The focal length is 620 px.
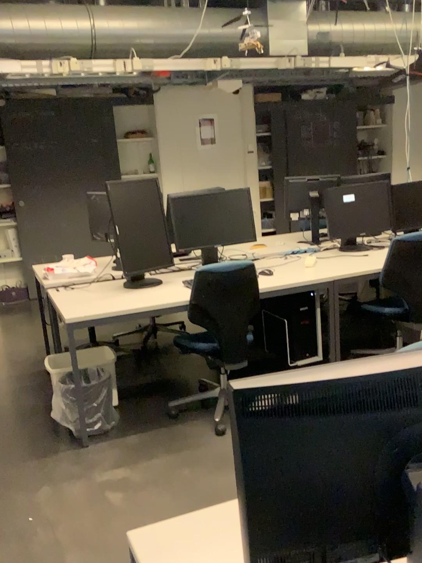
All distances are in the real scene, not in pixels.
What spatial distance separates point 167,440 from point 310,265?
1.49m

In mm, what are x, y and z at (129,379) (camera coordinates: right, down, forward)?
(-536, 641, 4072)

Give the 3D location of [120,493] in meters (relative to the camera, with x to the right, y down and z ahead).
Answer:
(-0.42, 0.98, 2.85)

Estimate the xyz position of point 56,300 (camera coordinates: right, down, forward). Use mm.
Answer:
(-880, 108, 3566)

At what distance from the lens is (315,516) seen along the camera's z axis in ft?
3.01

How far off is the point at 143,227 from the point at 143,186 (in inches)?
9.6

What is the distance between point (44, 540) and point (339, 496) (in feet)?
6.58

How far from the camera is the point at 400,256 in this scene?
3.80 metres

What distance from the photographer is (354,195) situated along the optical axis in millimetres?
4483

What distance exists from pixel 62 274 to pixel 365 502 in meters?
3.55

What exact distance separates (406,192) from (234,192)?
5.14ft

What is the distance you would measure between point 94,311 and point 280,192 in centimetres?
224

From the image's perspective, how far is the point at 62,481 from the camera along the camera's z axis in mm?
3003

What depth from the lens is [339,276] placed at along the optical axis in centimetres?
377

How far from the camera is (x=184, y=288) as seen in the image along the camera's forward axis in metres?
3.64

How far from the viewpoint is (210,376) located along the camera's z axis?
381 cm

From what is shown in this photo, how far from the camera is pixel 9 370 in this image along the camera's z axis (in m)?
4.63

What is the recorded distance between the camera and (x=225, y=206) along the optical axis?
409cm
